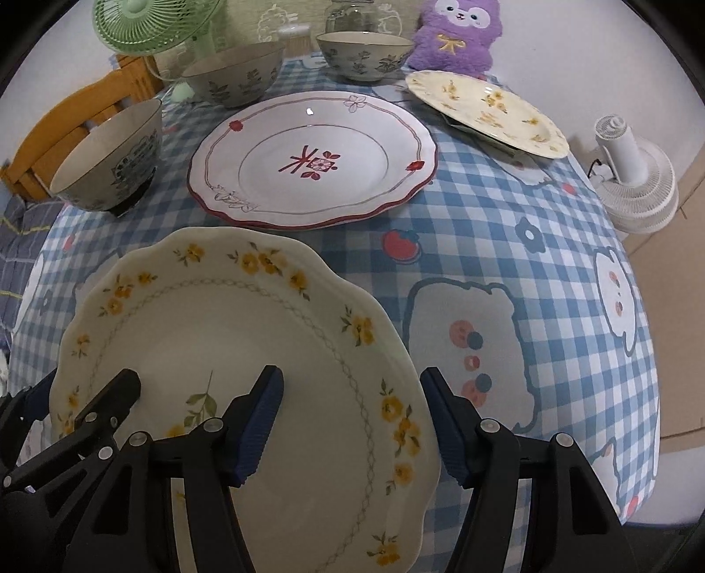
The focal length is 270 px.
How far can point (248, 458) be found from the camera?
70 mm

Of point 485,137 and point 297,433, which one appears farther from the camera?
point 485,137

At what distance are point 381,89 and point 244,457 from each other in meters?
0.38

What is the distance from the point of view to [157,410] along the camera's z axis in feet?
0.37

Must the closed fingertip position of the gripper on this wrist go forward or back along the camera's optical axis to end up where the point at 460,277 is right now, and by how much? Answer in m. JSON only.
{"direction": "forward", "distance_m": 0.027}

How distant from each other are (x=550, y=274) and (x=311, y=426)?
18.8 centimetres

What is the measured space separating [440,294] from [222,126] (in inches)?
8.44

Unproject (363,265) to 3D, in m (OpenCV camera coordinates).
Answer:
(0.007, -0.022, 0.156)

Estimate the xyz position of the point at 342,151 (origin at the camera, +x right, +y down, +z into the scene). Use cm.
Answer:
(-0.7, -12.0, 19.2)

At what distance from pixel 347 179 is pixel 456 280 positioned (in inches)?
4.02

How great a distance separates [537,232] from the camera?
176mm

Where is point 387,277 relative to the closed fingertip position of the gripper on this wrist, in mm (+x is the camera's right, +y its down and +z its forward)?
(20, -51, 25)

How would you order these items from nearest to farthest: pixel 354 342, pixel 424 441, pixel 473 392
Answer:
pixel 424 441 → pixel 354 342 → pixel 473 392

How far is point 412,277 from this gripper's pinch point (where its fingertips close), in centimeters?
6.7

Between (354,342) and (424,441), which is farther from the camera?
(354,342)

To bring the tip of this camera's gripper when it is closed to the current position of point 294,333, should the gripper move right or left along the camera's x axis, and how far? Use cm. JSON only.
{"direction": "left", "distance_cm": 2.7}

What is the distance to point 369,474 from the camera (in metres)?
0.10

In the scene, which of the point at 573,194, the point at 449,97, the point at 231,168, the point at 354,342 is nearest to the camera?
the point at 354,342

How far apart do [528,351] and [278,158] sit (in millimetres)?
226

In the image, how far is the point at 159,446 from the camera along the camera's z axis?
0.06 m

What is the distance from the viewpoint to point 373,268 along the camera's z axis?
156mm

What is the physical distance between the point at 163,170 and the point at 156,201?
50 millimetres

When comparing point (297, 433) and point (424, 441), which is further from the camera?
point (297, 433)

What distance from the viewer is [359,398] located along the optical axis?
107mm

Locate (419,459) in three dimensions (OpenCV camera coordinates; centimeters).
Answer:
(2.5, 5.7, 8.4)

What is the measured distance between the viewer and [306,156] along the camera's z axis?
0.622ft

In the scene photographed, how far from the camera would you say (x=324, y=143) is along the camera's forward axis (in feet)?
0.65
